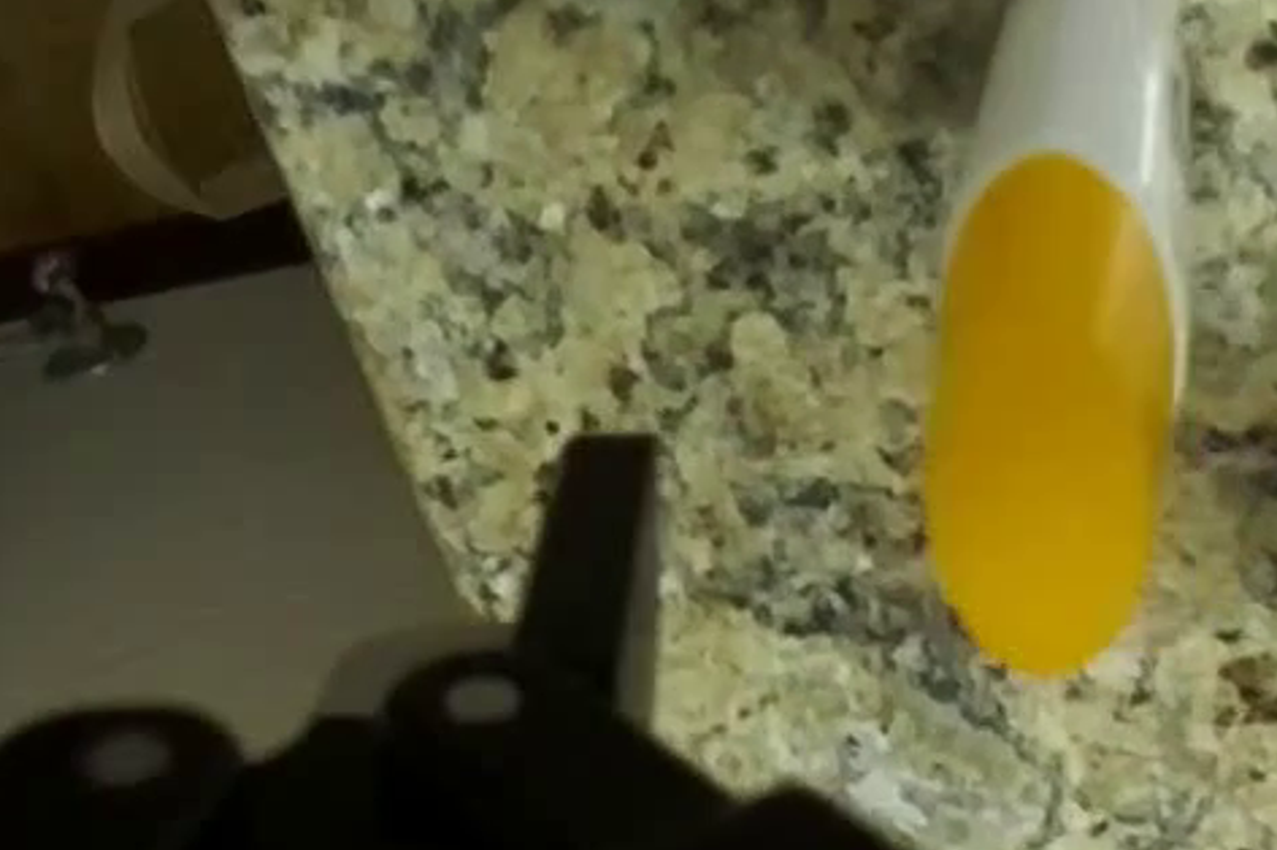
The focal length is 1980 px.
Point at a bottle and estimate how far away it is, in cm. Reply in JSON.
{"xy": [1059, 342], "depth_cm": 16.3}
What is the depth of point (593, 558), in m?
0.134
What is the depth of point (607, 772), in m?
0.108
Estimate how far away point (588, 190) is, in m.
0.286
